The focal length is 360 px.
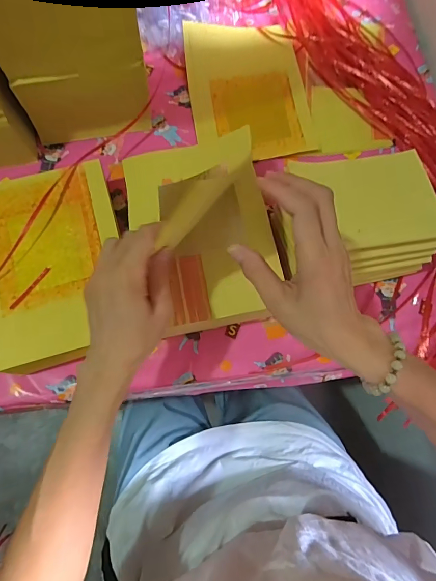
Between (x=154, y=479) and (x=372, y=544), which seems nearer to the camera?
(x=372, y=544)

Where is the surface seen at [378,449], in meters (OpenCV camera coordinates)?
(0.390, 0.388, 0.887)

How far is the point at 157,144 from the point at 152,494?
0.501 metres

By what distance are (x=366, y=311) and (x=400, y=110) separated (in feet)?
1.006

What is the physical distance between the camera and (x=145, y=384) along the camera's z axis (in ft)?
1.449

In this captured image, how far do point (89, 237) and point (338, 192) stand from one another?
0.294 meters

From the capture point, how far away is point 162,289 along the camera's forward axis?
1.047 ft

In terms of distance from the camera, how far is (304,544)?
30.1 centimetres

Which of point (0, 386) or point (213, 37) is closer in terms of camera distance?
point (0, 386)

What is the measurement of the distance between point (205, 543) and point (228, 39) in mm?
698

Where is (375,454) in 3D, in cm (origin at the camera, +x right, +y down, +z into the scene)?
(38.5, 40.1, 89.3)

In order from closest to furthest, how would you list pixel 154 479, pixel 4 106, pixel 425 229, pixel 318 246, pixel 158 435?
pixel 318 246 < pixel 425 229 < pixel 4 106 < pixel 154 479 < pixel 158 435

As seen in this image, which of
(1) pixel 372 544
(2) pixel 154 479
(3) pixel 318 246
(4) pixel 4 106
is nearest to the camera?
(3) pixel 318 246

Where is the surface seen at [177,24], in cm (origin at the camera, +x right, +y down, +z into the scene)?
(-6.2, -41.1, 56.3)

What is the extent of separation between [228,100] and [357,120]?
19.4cm

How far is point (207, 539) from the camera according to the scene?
0.413 m

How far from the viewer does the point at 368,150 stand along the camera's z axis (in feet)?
1.753

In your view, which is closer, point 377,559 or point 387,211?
point 377,559

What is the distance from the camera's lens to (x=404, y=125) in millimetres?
520

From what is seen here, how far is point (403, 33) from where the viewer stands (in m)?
0.607

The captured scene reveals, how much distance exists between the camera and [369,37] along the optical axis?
58.0cm

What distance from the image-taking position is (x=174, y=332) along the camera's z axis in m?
0.394

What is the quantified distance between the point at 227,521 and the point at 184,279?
0.285 metres
